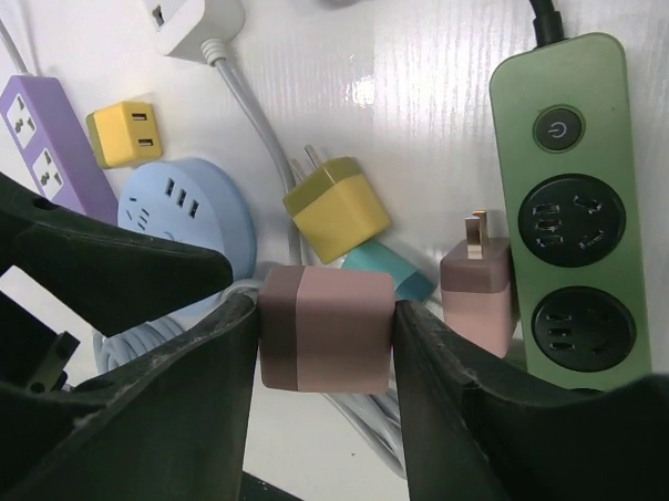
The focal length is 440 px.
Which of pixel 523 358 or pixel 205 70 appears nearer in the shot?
pixel 523 358

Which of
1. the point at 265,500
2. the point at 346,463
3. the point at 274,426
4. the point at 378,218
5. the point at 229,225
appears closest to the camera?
the point at 378,218

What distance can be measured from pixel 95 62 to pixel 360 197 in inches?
9.97

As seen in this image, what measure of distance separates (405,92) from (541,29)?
0.218 ft

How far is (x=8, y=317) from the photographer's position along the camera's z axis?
182mm

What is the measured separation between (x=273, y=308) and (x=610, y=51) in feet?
0.472

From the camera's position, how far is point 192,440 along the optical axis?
75mm

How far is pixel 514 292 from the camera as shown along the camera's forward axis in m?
0.189

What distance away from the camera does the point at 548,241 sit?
17.1 centimetres

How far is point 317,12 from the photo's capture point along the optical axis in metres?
0.229

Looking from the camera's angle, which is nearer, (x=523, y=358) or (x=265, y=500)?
(x=523, y=358)

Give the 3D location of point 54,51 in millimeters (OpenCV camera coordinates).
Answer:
(-230, -164, 355)

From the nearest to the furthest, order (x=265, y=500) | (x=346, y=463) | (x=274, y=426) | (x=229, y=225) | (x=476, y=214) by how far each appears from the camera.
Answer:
(x=476, y=214) → (x=229, y=225) → (x=346, y=463) → (x=274, y=426) → (x=265, y=500)

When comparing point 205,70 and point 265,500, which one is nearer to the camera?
point 205,70

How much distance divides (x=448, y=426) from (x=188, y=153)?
0.275 m

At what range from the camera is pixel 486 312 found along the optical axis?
18.0cm

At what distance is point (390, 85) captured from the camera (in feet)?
0.717

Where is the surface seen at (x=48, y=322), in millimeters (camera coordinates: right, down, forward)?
(-324, 81, 486)

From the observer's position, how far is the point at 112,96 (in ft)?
1.084

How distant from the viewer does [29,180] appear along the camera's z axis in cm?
42.8

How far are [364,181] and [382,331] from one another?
4.38 inches

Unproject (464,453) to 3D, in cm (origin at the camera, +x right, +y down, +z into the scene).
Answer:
(2.0, 3.2, 6.8)
